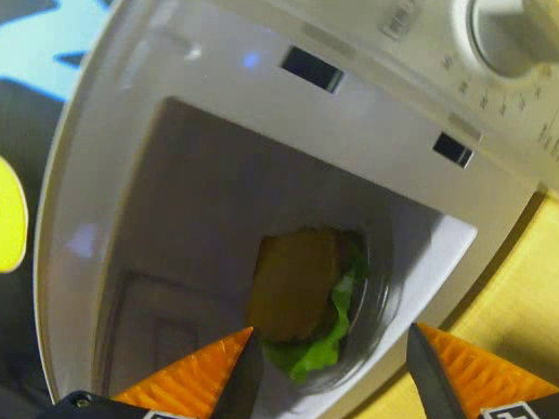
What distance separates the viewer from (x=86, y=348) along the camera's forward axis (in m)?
0.15

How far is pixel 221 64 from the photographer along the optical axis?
101 mm

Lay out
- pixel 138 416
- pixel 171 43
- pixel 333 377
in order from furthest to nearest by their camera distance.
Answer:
pixel 333 377 → pixel 171 43 → pixel 138 416

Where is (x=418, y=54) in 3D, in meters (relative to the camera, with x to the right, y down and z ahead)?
(0.043, -0.056, 0.096)

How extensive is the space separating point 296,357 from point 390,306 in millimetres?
78

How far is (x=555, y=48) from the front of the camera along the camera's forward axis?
9.1 cm

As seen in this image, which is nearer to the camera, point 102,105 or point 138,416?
point 138,416

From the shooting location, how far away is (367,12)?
0.283ft

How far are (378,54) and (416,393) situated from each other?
10.43 inches

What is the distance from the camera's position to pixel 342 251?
23.0 centimetres

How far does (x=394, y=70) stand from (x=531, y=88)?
2.47 inches

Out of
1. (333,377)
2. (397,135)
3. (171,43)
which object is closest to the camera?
(171,43)

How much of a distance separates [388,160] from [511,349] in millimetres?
165

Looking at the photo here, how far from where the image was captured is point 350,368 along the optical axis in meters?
0.24

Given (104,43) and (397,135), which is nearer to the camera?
(104,43)

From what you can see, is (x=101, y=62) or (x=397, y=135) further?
(x=397, y=135)

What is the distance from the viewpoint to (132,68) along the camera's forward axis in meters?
0.09

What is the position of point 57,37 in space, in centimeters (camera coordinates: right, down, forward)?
(-38.8, -31.4, 43.9)

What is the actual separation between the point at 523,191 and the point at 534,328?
99 millimetres

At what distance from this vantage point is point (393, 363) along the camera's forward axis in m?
0.23

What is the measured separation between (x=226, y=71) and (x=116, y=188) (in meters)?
0.06

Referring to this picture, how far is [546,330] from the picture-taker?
15.5 cm

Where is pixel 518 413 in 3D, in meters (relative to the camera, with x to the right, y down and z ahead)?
(0.057, 0.061, 0.060)
